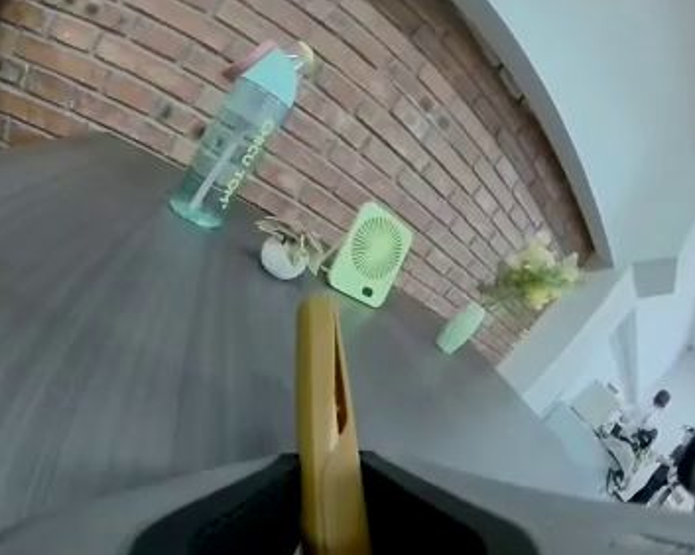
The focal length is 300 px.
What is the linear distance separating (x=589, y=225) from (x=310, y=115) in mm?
1150

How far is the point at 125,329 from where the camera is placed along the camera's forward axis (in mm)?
162

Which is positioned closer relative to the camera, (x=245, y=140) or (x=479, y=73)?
(x=245, y=140)

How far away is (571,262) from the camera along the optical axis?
1.611ft

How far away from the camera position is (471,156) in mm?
796

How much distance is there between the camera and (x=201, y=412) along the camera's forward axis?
5.94 inches

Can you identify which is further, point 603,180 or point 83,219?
point 603,180

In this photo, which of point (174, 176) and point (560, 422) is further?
point (560, 422)

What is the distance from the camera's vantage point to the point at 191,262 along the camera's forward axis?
0.287m

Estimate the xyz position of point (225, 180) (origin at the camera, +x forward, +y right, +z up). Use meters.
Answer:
(0.357, -0.154, 0.127)

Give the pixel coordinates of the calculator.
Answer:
(325, 398)

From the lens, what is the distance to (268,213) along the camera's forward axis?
682 millimetres

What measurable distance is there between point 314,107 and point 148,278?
1.809ft

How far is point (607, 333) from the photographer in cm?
127.2

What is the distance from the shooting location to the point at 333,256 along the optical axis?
0.546 metres

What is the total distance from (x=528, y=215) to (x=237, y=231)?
986 mm

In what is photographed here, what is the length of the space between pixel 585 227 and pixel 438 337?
1046 millimetres

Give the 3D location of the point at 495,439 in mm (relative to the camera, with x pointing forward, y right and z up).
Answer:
(381, 225, -239)
